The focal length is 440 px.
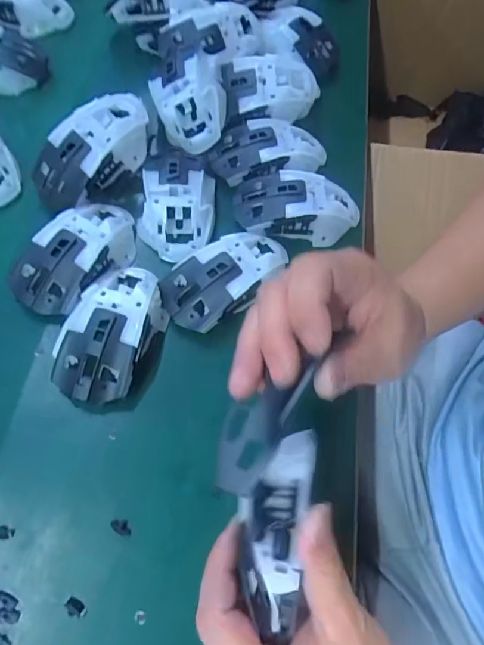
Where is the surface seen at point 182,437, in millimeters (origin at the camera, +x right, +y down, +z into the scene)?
(-43, 83, 321)

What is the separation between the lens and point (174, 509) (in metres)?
0.299

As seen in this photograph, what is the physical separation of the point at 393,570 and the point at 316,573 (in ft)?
0.718

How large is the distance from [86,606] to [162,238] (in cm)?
27.0

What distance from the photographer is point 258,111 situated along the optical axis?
1.414 feet

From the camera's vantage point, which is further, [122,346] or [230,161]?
[230,161]

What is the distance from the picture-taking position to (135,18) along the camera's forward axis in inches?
19.16

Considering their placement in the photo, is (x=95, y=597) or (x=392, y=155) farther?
(x=392, y=155)

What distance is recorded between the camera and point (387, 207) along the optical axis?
55.8 cm

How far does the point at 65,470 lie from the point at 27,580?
2.62 inches

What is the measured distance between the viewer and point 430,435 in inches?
15.25

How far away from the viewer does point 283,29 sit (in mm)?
503

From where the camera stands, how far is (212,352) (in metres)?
0.351

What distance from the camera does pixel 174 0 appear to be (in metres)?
0.480

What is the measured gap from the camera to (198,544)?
0.292 m

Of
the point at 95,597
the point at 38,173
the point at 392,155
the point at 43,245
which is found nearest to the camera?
the point at 95,597

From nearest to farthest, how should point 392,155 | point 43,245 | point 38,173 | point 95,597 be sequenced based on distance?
1. point 95,597
2. point 43,245
3. point 38,173
4. point 392,155

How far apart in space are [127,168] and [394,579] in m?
0.429

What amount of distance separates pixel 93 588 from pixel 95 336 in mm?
161

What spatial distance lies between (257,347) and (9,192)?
12.66 inches

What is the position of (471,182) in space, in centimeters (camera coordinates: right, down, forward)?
(26.7, -16.3, 51.7)

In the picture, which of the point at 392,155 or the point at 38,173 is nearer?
the point at 38,173

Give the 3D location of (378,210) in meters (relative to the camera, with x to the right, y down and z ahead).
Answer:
(0.172, -0.142, 0.562)
